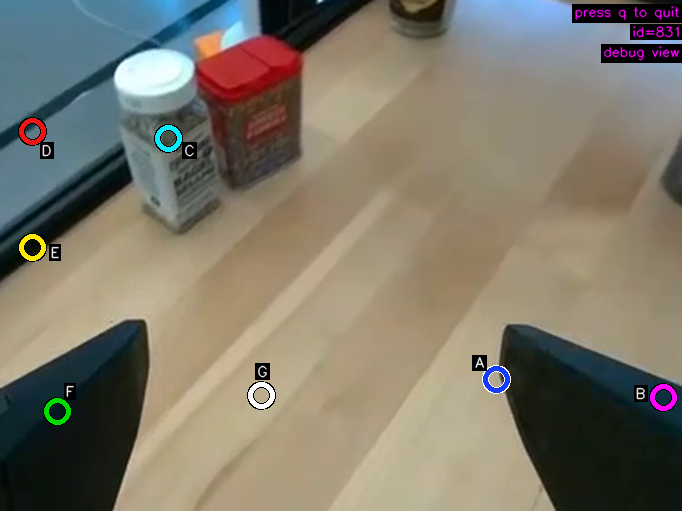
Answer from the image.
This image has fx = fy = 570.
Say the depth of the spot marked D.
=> 67.7 inches.
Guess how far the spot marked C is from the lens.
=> 12.4 inches.
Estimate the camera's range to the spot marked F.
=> 2.6 inches.
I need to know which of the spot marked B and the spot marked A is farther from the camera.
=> The spot marked A.
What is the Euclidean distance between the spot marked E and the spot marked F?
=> 12.8 inches.
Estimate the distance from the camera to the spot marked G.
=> 12.0 inches.
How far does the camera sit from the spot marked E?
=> 13.6 inches.
